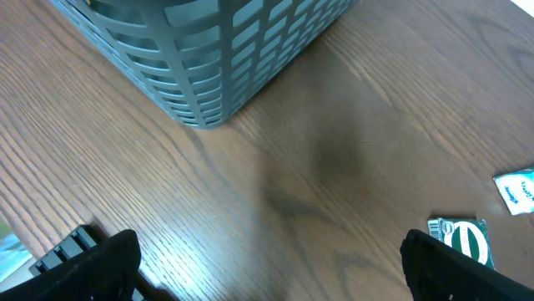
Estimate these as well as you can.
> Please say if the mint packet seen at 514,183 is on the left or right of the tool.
That's right.
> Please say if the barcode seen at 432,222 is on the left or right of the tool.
That's right.
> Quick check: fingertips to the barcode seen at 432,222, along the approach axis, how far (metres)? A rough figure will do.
0.19 metres.
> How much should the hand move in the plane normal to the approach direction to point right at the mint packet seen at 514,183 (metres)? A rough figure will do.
The gripper should go 0.33 metres to the right and 0.12 metres down.
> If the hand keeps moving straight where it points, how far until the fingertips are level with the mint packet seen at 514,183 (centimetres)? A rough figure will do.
Approx. 23 centimetres.
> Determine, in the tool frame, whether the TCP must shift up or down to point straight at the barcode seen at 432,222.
For pointing at the barcode seen at 432,222, the required vertical shift in the gripper frame is down.
